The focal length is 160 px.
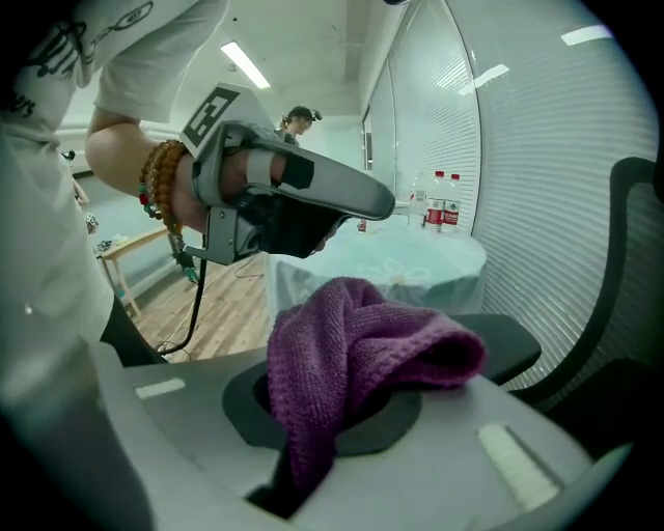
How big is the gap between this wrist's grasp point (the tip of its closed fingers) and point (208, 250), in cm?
11.1

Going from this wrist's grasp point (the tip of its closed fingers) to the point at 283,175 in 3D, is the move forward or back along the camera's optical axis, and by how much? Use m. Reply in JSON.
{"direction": "back", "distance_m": 0.021}

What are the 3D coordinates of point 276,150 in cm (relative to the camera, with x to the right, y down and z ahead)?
(-3.3, -6.8, 8.1)

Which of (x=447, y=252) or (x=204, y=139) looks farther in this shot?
(x=447, y=252)

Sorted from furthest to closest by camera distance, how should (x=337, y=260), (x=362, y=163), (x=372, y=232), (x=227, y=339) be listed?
1. (x=362, y=163)
2. (x=227, y=339)
3. (x=372, y=232)
4. (x=337, y=260)

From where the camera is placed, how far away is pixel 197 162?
0.075m

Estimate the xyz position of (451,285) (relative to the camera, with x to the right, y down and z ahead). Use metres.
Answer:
(0.232, 0.046, 0.255)

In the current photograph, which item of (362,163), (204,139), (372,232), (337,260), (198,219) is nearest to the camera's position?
(204,139)

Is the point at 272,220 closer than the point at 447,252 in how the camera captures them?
Yes

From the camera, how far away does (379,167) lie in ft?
7.073

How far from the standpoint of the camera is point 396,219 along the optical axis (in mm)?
711

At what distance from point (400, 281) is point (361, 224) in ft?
0.933

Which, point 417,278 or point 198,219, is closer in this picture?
point 198,219

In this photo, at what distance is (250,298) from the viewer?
137.0 cm

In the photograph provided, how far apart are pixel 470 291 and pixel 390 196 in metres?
0.345

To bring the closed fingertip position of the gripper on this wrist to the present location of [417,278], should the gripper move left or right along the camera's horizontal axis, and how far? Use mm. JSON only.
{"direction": "right", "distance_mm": 163}

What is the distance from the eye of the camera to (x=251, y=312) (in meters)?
1.200

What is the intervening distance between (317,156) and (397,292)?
0.230 meters

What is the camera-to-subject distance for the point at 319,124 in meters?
3.022

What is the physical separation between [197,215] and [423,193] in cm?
64.7

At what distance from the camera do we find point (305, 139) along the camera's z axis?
10.480ft

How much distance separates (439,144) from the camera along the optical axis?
2.356 ft

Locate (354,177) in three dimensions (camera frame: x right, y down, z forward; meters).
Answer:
(0.014, -0.050, 0.086)

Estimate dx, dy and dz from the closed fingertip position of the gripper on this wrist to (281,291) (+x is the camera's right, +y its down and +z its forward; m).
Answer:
(-0.111, 0.021, 0.261)

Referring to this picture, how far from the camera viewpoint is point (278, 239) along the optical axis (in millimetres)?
137

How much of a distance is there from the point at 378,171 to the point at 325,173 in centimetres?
269.4

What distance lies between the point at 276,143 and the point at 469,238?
683 millimetres
